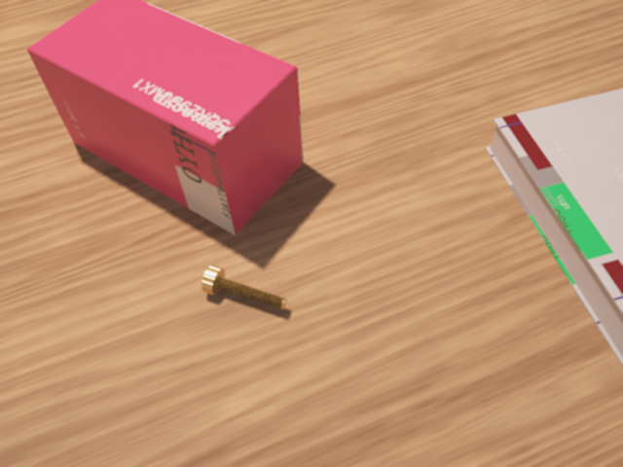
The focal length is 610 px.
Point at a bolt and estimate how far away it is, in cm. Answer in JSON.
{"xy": [220, 282], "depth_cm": 30.7}
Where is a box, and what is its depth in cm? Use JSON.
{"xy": [175, 106], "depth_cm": 29.3}
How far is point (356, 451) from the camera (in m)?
0.265
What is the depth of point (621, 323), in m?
0.279
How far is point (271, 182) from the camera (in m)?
0.341
